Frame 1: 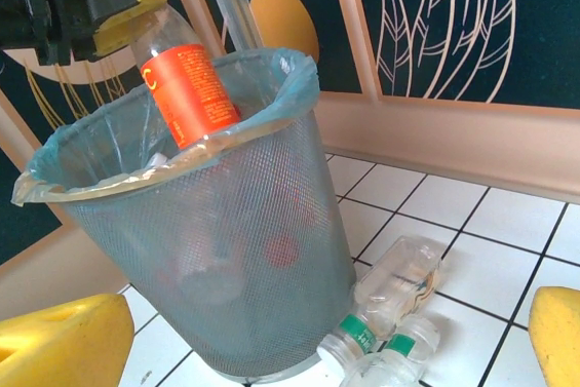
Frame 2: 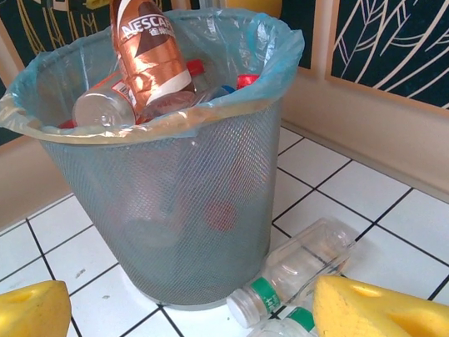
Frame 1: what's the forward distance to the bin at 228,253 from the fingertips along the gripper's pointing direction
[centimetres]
18.9 centimeters
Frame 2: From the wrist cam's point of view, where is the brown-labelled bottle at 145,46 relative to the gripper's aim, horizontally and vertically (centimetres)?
left: 3.4 centimeters, then up: 4.6 centimeters
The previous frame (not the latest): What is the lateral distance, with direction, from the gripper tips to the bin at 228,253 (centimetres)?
left: 7.5 centimeters
